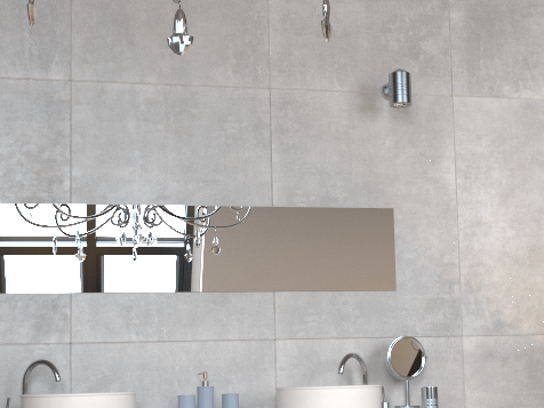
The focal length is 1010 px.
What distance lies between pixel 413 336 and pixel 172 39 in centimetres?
225

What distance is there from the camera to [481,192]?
470cm

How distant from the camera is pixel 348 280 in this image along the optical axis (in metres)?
4.52

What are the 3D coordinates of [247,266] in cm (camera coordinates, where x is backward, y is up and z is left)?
(-446, -28, 11)

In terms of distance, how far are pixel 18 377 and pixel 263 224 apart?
3.99 ft

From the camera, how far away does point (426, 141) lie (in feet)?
15.4

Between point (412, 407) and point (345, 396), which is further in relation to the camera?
point (412, 407)

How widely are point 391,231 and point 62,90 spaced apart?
1.57 meters

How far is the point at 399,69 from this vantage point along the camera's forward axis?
4538 millimetres

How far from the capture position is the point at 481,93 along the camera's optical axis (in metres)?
4.79

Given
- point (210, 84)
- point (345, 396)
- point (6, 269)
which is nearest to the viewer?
point (345, 396)

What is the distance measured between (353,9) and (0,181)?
69.3 inches

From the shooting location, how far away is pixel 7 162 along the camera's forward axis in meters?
4.38

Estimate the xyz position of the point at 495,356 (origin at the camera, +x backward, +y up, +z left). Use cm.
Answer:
(-457, -70, -103)

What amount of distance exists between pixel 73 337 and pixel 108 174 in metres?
0.71

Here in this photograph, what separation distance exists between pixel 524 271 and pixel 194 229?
154 cm

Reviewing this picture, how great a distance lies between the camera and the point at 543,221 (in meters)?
4.72

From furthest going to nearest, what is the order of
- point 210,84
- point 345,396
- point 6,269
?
point 210,84
point 6,269
point 345,396

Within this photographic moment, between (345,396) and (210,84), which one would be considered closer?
(345,396)

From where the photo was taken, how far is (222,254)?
14.6 feet

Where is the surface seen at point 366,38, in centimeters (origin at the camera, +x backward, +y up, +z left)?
(-474, 77, -44)

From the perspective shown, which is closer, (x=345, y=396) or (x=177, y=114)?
(x=345, y=396)

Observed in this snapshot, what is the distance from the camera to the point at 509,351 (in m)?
4.58
